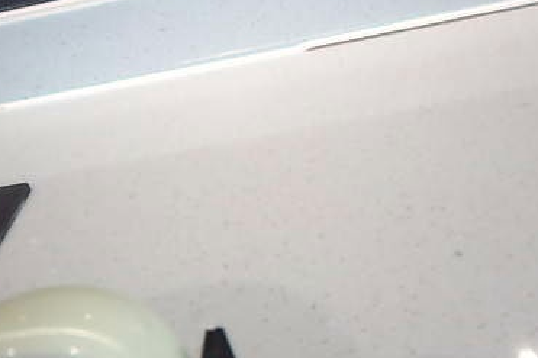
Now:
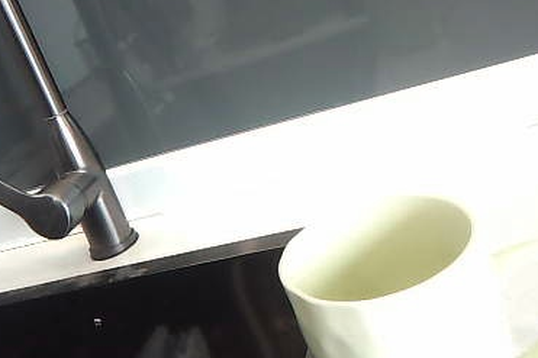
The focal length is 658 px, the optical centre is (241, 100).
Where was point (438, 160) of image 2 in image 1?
[178, 103]
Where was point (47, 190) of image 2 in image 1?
out of view
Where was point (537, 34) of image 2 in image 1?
out of view
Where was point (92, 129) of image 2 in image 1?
out of view
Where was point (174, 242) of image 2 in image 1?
out of view
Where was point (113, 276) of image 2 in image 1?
out of view
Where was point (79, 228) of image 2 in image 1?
out of view
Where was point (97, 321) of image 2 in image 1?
out of view
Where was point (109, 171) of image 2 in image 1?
out of view
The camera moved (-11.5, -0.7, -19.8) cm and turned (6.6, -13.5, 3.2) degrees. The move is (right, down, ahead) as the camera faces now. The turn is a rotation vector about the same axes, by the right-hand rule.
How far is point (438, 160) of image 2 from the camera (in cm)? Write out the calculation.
Same point in image 1: (178, 103)
Lens distortion: small
Without the rotation = (178, 103) rotated by (-6.6, 13.5, -3.2) degrees = (336, 179)
Parallax in x = 336 - 438 = -102 px
Pixels from centre = 336 - 241 = 95 px
Depth = (focal length · move right - pixels from centre · move ahead) / parallax = (658 · (-11.5) - 95 · (-19.8)) / (-102) = (-7567 - (-1881)) / (-102) = -5686 / (-102) = 55.7 cm
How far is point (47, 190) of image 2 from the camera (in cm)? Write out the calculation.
Same point in image 1: out of view, so can't triangulate
Depth by eye ≈ 57.0 cm
